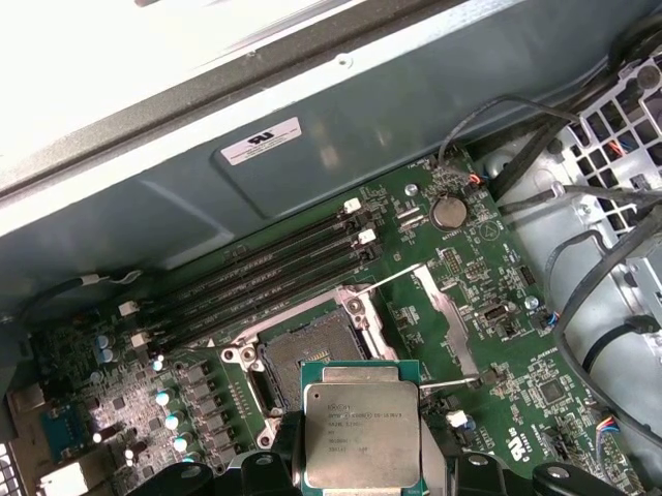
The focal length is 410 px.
Give me the depth of the point at (x=27, y=55).
That's 0.299 m.
The point at (x=317, y=311) and the point at (x=31, y=279): which of them is farther from the lens?
The point at (x=317, y=311) is more distant.
how far between the point at (x=397, y=340) and the point at (x=25, y=66)
Around 0.331 m.
Guess how far the point at (x=539, y=175) is from the lens.
It's roughly 0.271 m from the lens.
